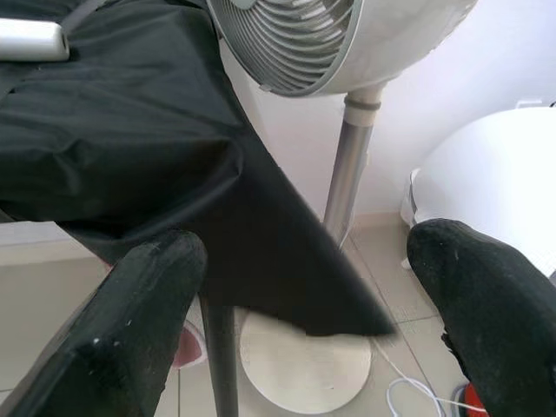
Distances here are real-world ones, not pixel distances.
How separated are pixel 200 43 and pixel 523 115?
2.454ft

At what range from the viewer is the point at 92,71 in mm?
250

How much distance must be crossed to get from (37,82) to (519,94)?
110.4cm

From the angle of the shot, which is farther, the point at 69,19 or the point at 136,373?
the point at 69,19

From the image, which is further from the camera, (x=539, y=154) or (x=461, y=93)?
(x=461, y=93)

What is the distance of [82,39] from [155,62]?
87 millimetres

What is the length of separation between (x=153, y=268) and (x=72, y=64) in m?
0.256

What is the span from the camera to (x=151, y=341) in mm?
68

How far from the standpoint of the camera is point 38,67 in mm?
257

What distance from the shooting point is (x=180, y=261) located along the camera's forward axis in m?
0.084

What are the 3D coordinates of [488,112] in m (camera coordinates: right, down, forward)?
(0.590, -0.248, 0.956)

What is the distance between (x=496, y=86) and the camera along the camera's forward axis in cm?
90.9

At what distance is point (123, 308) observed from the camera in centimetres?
6.2

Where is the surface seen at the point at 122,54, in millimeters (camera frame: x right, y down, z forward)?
(-121, -117, 276)

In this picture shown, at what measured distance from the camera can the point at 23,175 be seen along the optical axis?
0.192 metres

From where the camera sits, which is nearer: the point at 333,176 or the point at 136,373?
the point at 136,373

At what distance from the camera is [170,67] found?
0.259m

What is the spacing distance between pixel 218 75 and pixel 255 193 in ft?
0.338

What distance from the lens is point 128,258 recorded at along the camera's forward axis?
0.253 feet

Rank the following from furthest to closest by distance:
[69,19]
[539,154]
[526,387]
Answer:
[539,154] > [69,19] > [526,387]

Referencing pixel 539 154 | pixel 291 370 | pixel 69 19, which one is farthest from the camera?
pixel 291 370

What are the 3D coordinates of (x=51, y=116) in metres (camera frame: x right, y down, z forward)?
(-0.128, -0.049, 0.199)

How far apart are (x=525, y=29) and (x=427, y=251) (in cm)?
101.8
